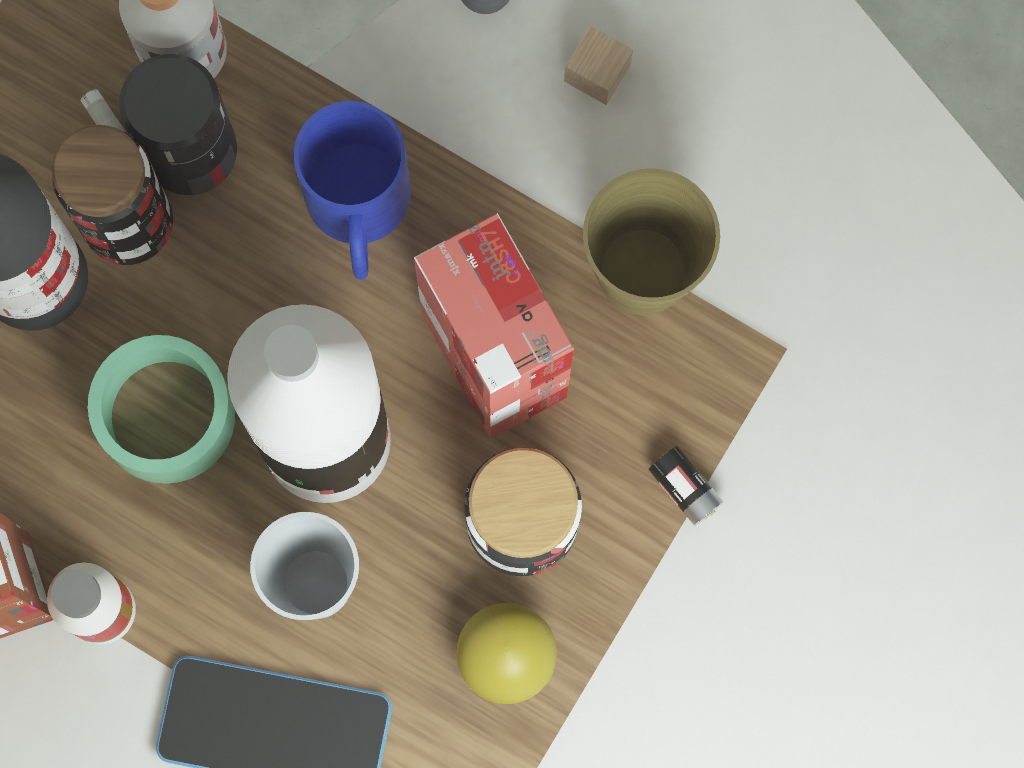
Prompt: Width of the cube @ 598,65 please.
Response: about 0.04 meters

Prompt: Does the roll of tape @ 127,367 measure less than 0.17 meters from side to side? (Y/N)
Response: Y

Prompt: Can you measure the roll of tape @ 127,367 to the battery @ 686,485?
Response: about 0.39 meters

